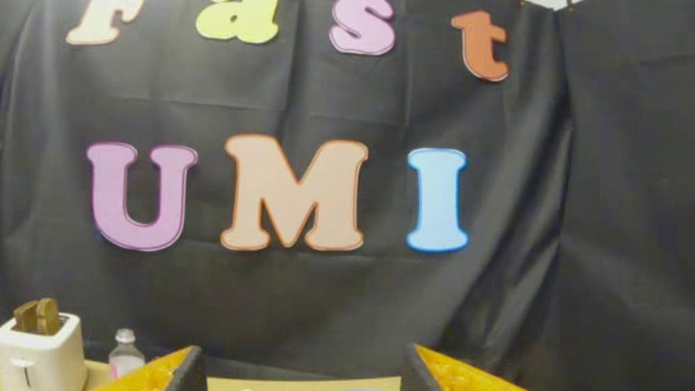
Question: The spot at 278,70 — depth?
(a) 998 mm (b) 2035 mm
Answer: (a) 998 mm

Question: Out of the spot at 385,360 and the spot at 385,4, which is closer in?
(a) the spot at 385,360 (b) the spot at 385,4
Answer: (a) the spot at 385,360

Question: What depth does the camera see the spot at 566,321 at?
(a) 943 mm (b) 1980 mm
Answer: (a) 943 mm

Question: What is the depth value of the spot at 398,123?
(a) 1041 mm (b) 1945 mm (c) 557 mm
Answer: (a) 1041 mm

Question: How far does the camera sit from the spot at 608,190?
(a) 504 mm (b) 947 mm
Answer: (b) 947 mm

